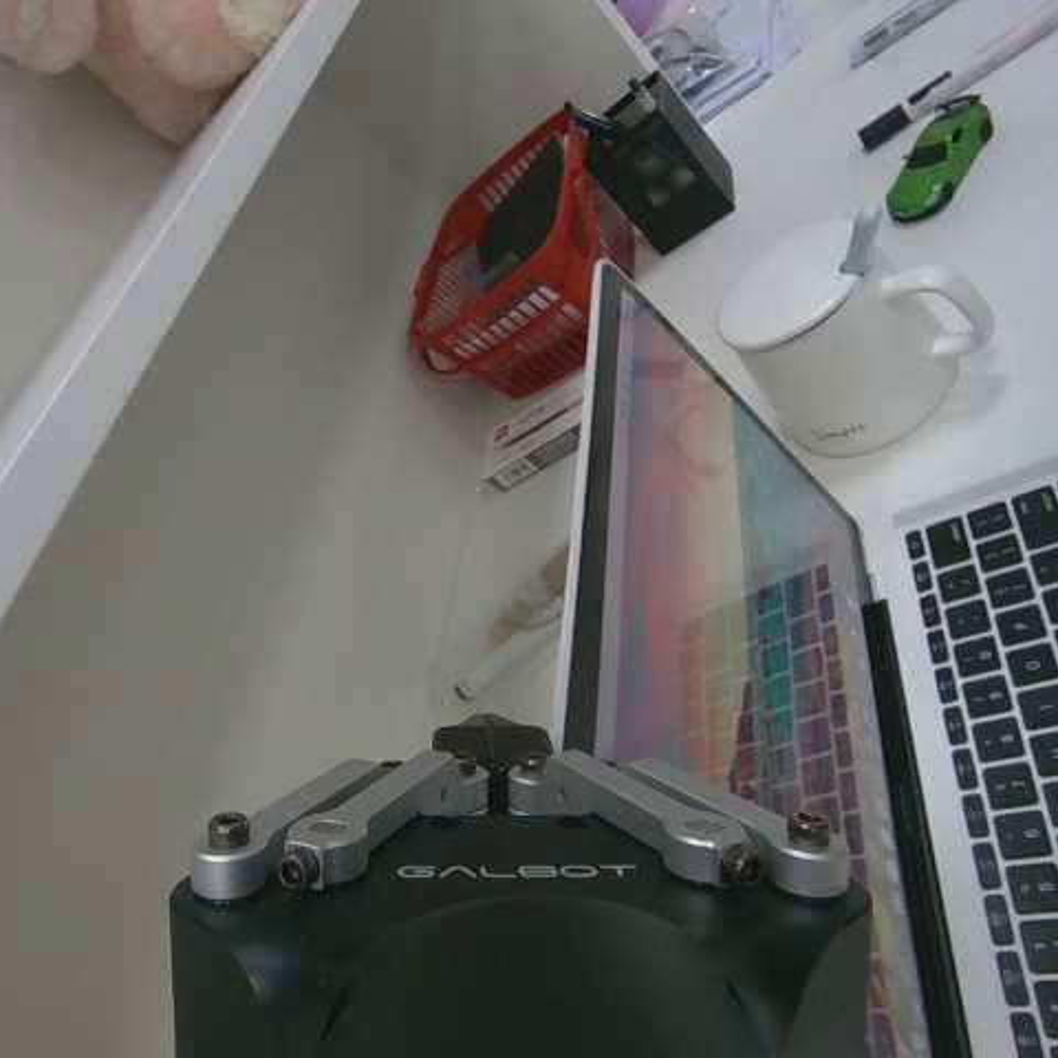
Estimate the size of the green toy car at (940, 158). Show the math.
True size ≈ 8.5 cm
Opposite edges: (901, 220), (978, 99)
Apparent size = √((978 − 901)² + (220 − 99)²) = 143 px
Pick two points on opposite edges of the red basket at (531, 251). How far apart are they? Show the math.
True size ≈ 20.5 cm
Opposite edges: (471, 374), (585, 145)
Apparent size = √((585 − 471)² + (374 − 145)²) = 256 px
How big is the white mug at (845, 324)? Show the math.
True size ≈ 11.8 cm
Opposite edges: (772, 251), (933, 412)
Apparent size = √((933 − 772)² + (412 − 251)²) = 228 px
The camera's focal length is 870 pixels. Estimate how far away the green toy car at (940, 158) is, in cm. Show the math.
Distance = focal length × true size / apparent size = 870 × 8.5 / 143 = 51.7 cm
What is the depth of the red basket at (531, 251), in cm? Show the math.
Distance = focal length × true size / apparent size = 870 × 20.5 / 256 = 69.7 cm
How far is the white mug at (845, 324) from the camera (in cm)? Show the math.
Distance = focal length × true size / apparent size = 870 × 11.8 / 228 = 45.0 cm
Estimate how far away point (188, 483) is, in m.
0.558
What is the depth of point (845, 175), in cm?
62.3
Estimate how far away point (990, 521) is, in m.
0.390
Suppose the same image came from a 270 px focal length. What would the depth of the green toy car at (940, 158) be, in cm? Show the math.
Distance = focal length × true size / apparent size = 270 × 8.5 / 143 = 16.0 cm
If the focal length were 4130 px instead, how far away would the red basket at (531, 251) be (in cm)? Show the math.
Distance = focal length × true size / apparent size = 4130 × 20.5 / 256 = 330.7 cm
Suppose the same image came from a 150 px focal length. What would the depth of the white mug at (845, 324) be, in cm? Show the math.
Distance = focal length × true size / apparent size = 150 × 11.8 / 228 = 7.8 cm
